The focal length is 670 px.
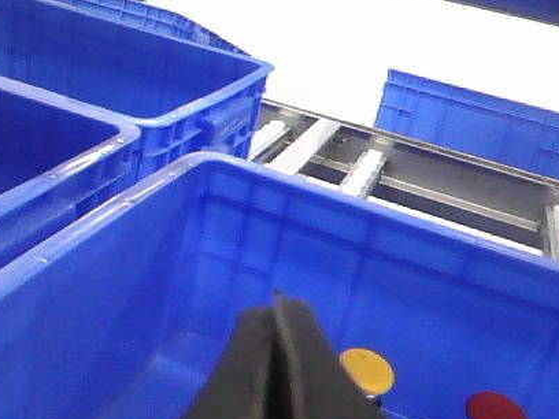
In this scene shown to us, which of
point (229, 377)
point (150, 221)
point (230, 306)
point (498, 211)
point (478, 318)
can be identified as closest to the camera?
point (229, 377)

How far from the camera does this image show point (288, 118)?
1.090 meters

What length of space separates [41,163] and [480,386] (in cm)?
36.7

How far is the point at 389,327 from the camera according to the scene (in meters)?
0.484

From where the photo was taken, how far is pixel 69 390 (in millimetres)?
387

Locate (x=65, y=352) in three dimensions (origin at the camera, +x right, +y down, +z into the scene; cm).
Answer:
(-11.6, 7.7, 36.7)

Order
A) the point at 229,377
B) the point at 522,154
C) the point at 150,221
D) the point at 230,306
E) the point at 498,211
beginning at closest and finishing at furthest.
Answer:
the point at 229,377, the point at 150,221, the point at 230,306, the point at 498,211, the point at 522,154

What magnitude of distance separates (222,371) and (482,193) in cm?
100.5

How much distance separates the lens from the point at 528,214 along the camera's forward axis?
1.023 metres

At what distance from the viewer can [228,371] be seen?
0.091m

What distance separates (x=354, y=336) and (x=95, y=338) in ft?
0.625

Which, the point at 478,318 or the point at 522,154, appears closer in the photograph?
the point at 478,318

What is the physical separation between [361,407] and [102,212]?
1.034ft

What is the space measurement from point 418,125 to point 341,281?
0.826 meters

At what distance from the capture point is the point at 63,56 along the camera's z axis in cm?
84.9

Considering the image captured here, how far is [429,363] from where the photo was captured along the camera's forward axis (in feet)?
1.589

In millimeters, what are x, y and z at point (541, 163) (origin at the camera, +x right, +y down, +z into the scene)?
(471, -83, 1214)

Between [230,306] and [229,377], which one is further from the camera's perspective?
[230,306]

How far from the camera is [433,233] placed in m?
0.449

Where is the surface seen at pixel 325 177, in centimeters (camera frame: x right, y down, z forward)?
(7.5, -5.2, 108.8)

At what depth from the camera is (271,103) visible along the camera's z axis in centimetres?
107.8

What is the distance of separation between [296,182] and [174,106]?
38.5 cm

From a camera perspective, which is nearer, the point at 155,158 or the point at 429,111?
the point at 155,158
